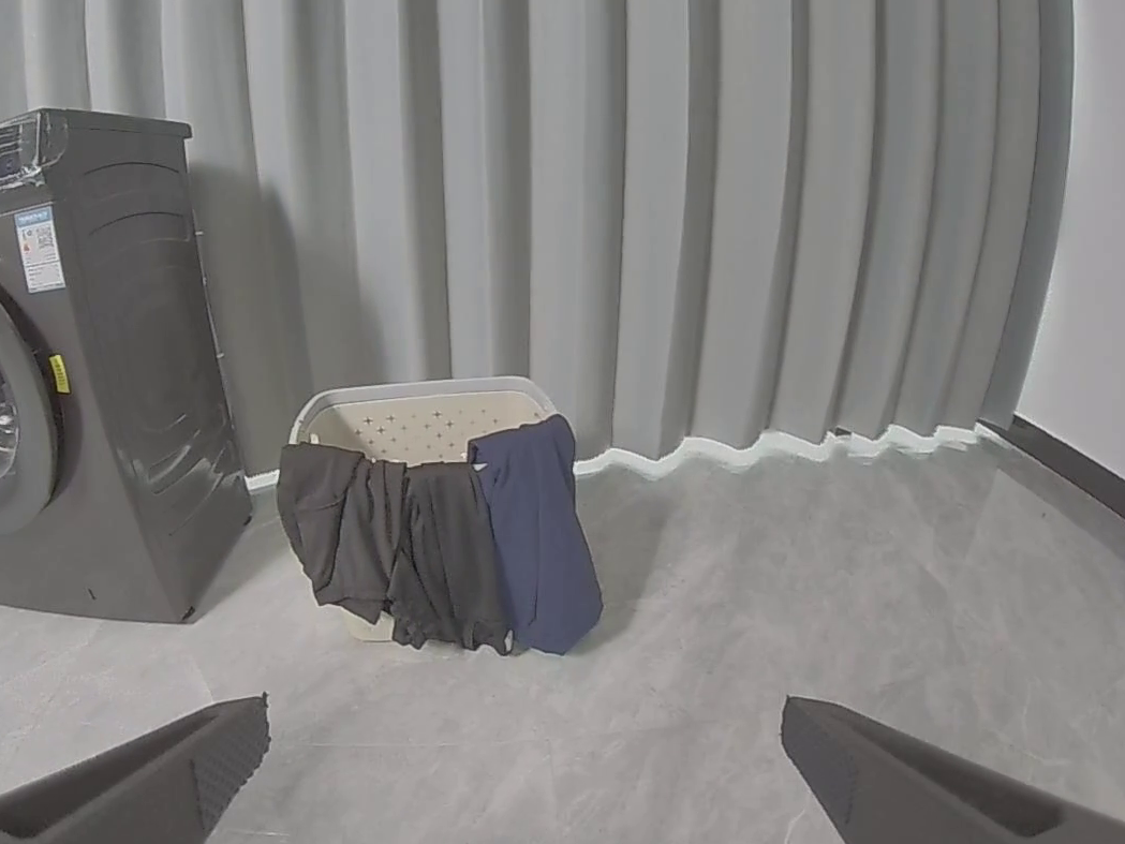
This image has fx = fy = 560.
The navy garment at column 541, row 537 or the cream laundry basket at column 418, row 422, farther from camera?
The more distant is the cream laundry basket.

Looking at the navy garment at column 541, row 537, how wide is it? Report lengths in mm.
Somewhere near 119 millimeters.

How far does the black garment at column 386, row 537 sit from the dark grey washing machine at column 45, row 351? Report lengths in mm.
Around 565 millimeters, point to point.

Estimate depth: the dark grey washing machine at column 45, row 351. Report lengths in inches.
Close to 25.6 inches.

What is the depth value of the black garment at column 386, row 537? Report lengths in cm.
I'd say 72.2 centimeters.

